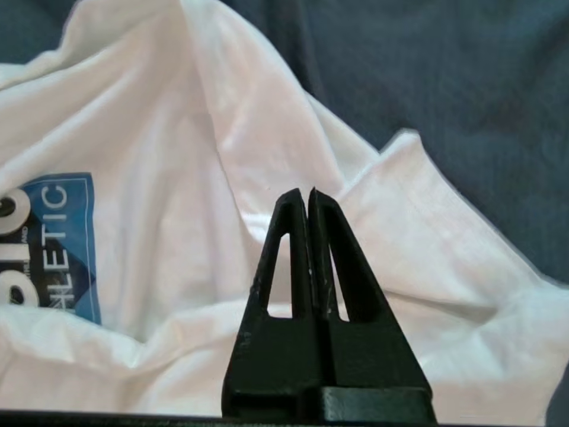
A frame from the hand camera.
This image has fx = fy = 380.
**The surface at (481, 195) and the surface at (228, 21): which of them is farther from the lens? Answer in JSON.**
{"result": "surface at (481, 195)"}

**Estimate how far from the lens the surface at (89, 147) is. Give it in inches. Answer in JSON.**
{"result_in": 9.1}

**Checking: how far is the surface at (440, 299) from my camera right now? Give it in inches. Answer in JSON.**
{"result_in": 8.9}

